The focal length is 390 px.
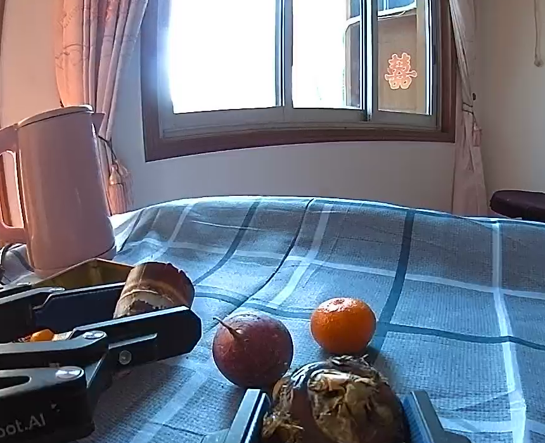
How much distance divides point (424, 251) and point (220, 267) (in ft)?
0.774

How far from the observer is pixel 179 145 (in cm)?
133.0

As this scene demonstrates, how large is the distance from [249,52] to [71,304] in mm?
1554

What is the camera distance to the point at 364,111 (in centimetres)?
191.8

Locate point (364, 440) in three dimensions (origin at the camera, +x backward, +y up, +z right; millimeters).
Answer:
(-86, -56, 22)

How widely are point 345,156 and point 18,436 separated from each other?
5.850 ft

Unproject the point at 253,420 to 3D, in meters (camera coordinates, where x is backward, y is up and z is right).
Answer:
(-0.094, -0.052, -0.006)

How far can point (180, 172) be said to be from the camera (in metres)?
1.349

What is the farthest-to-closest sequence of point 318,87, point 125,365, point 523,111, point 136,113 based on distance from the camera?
point 523,111 → point 318,87 → point 136,113 → point 125,365

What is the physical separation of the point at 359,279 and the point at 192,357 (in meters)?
0.195

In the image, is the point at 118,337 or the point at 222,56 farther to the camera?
the point at 222,56

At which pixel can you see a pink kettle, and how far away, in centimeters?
(57,193), 48.3 centimeters

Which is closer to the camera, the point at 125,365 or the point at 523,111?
the point at 125,365

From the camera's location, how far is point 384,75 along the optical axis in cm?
200.0

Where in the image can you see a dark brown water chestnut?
[334, 415]

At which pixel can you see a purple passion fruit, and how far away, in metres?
[253, 349], 0.221 metres

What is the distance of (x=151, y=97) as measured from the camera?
1244 millimetres

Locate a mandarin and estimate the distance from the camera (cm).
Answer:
[343,325], 26.1 cm

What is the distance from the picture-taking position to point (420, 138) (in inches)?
81.19

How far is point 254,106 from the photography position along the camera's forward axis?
5.035 ft

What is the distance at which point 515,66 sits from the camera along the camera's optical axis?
2033mm
